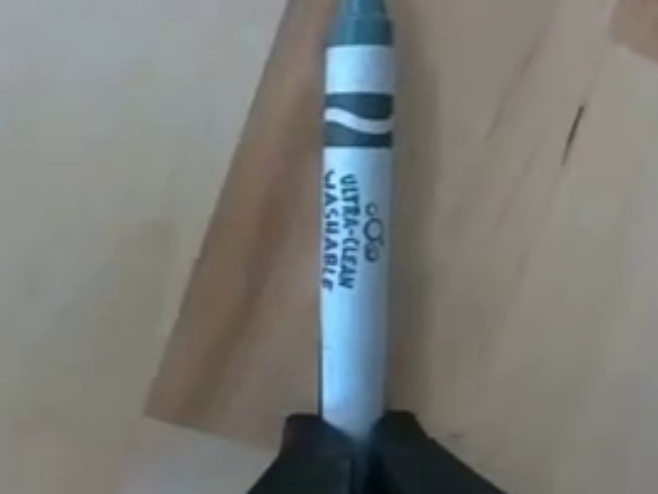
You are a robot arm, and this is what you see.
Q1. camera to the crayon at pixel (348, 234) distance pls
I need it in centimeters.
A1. Roughly 8.0cm.

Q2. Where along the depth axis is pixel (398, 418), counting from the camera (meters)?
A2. Close to 0.091m.

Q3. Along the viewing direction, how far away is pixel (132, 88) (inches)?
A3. 3.0in from the camera.

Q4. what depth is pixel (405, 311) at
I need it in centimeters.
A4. 8.3cm from the camera.

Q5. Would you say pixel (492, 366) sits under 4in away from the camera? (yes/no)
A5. Yes.

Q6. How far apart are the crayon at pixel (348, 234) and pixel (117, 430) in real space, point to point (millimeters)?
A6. Straight line: 30mm.

